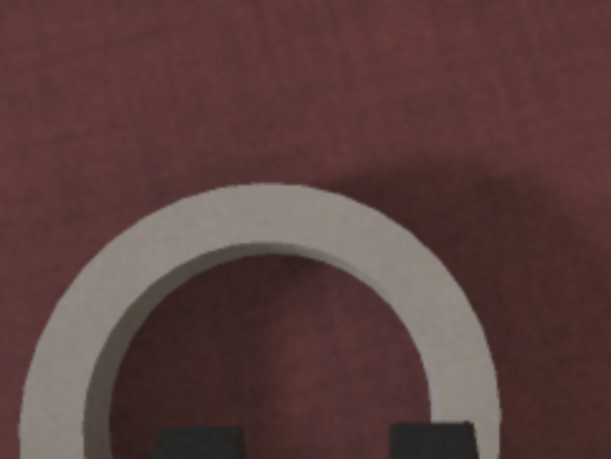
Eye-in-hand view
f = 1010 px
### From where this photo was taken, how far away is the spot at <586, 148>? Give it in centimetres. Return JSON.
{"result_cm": 25}

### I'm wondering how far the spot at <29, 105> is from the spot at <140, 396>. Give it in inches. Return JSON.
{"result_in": 3}

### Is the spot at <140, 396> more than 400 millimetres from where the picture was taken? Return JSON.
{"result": false}

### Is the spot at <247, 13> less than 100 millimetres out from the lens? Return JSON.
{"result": false}

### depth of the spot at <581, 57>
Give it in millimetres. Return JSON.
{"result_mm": 254}

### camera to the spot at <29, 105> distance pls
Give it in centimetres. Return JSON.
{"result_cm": 26}

